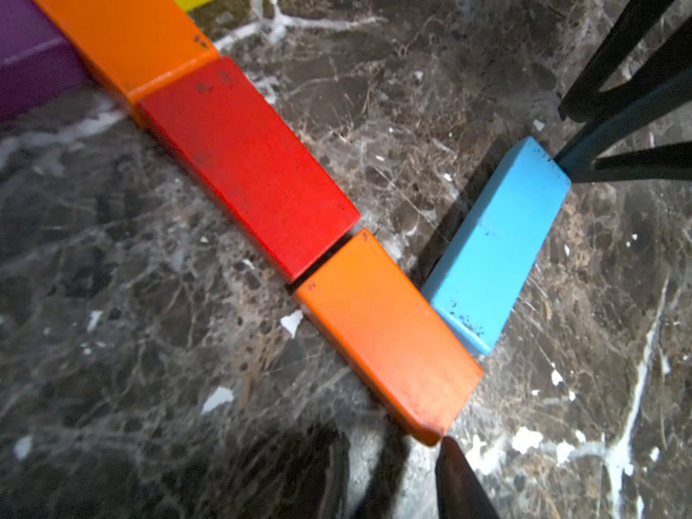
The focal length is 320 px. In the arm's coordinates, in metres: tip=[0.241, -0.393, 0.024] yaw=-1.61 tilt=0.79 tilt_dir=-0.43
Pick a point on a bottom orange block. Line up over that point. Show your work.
Bottom orange block: at (382, 330)
Spot straight below the gripper: (377, 443)
Gap right in the image ~ -0.004 m
Gap up in the image ~ 0.033 m
Image right, in the arm's axes = (cos(yaw), sin(yaw)) = (cos(-1.61), sin(-1.61)) = (-0.039, -0.999)
Image up, in the arm's axes = (-sin(yaw), cos(yaw)) = (0.999, -0.039)
Move = gap right * image right + gap up * image up = -0.004 * (-0.039, -0.999) + 0.033 * (0.999, -0.039) = (0.033, 0.003) m
Target = tip + move = (0.241, -0.393) + (0.033, 0.003) = (0.274, -0.390) m
Distance to move = sqrt(0.033**2 + 0.003**2) = 0.033 m
Lined up before the move (within 0.02 m)? 0.033 >= 0.02, so no
